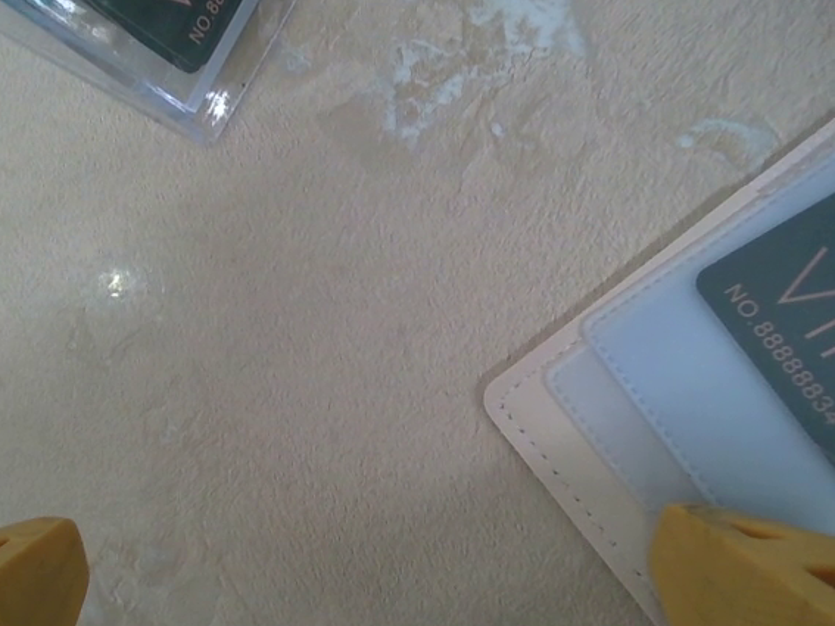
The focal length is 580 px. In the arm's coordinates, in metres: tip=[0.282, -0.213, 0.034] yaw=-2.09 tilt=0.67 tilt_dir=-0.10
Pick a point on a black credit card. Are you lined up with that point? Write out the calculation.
Black credit card: at (770, 289)
Spot straight below the gripper: (393, 515)
Gap right in the picture ~ 0.065 m
Gap up in the picture ~ 0.039 m
Picture right, in the arm's axes = (cos(yaw), sin(yaw)) = (cos(-2.09), sin(-2.09)) = (-0.496, -0.868)
Picture up, in the arm's axes = (-sin(yaw), cos(yaw)) = (0.868, -0.496)
Move = gap right * picture right + gap up * picture up = 0.065 * (-0.496, -0.868) + 0.039 * (0.868, -0.496) = (0.002, -0.076) m
New position = tip + move = (0.282, -0.213) + (0.002, -0.076) = (0.284, -0.289) m
Length of the move = sqrt(0.002**2 + (-0.076)**2) = 0.076 m
Lined up (within 0.02 m)? 0.076 >= 0.02, so no
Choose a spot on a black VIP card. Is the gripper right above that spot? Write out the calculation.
Black VIP card: at (178, 13)
Spot straight below the gripper: (393, 515)
Gap right in the picture ~ -0.040 m
Gap up in the picture ~ 0.103 m
Picture right, in the arm's axes = (cos(yaw), sin(yaw)) = (cos(-2.09), sin(-2.09)) = (-0.496, -0.868)
Picture up, in the arm's axes = (-sin(yaw), cos(yaw)) = (0.868, -0.496)
Move = gap right * picture right + gap up * picture up = -0.040 * (-0.496, -0.868) + 0.103 * (0.868, -0.496) = (0.109, -0.016) m
New position = tip + move = (0.282, -0.213) + (0.109, -0.016) = (0.391, -0.229) m
Length of the move = sqrt(0.109**2 + (-0.016)**2) = 0.110 m
Lined up (within 0.02 m)? 0.110 >= 0.02, so no
